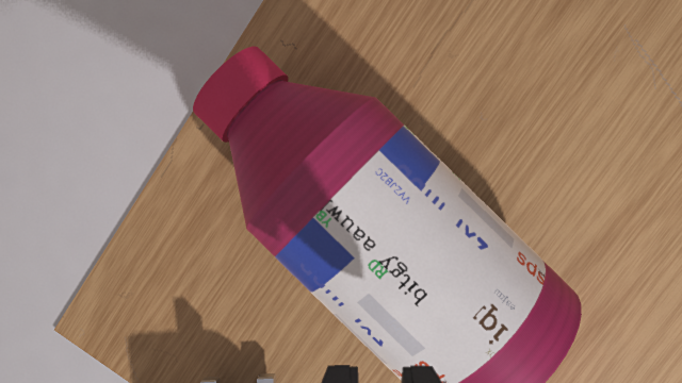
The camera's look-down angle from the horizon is 84 degrees.
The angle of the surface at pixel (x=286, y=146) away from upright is 56 degrees.
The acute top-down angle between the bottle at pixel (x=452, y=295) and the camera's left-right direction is 44 degrees.
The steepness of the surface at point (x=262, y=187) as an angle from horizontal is 42 degrees.
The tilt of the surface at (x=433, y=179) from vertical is 39 degrees.
